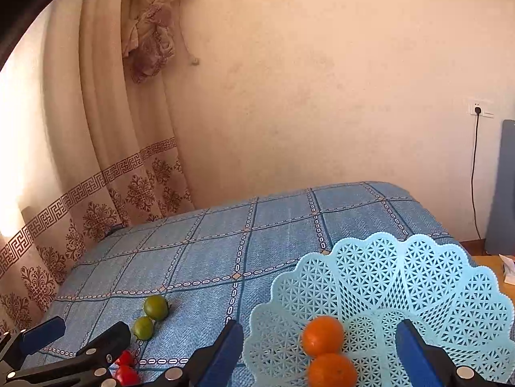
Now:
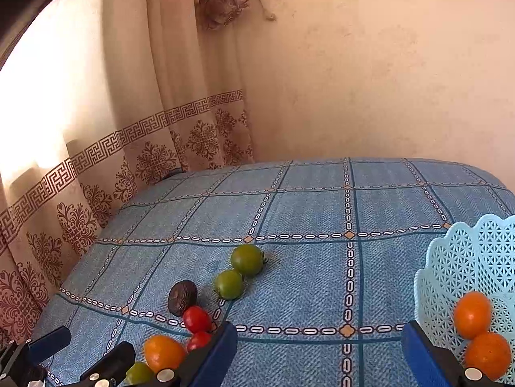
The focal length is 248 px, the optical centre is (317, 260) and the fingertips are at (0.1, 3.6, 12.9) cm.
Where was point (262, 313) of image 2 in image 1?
[166, 349]
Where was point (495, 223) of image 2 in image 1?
[354, 245]
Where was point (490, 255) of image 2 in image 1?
[354, 276]
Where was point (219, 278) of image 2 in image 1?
[135, 324]
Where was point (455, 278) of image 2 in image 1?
[312, 305]
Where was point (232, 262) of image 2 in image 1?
[145, 311]
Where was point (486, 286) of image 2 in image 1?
[351, 306]
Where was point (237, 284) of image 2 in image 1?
[149, 328]
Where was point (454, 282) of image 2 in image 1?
[311, 308]
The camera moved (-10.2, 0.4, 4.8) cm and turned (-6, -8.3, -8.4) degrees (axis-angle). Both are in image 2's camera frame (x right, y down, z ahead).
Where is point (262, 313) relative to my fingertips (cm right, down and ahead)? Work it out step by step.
Same point in image 1: (166, 349)
Lens distortion: too large to triangulate
Depth by eye ≈ 22.5 cm
Right of the camera ≈ -5.1 cm
Down from the camera ≈ 5.0 cm
Offset = (right, down, depth) − fingertips = (-5.1, 5.0, 22.5) − (0.1, 3.6, 12.9) = (-5.2, 1.4, 9.6) cm
Between the fingers? no
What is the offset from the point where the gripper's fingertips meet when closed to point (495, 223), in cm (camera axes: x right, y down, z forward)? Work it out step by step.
Same point in image 1: (354, 245)
Lens distortion: too large to triangulate
Depth by eye ≈ 20.4 cm
Right of the camera ≈ 18.3 cm
Down from the camera ≈ -3.7 cm
Offset = (right, down, depth) − fingertips = (18.3, -3.7, 20.4) − (0.1, 3.6, 12.9) = (18.2, -7.3, 7.5) cm
Between the fingers? no
